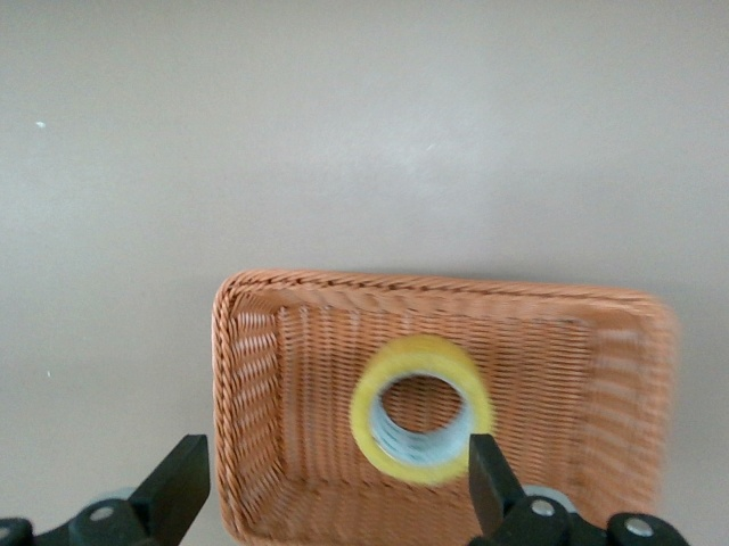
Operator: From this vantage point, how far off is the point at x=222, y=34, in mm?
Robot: 379 mm
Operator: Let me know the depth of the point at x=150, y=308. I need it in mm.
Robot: 424 mm
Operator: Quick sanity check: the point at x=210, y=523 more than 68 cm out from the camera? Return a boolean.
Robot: false
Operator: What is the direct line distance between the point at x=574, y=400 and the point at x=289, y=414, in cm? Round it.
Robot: 26 cm
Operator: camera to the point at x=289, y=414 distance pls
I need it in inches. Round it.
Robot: 16 in
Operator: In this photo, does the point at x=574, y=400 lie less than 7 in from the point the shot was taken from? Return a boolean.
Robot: false
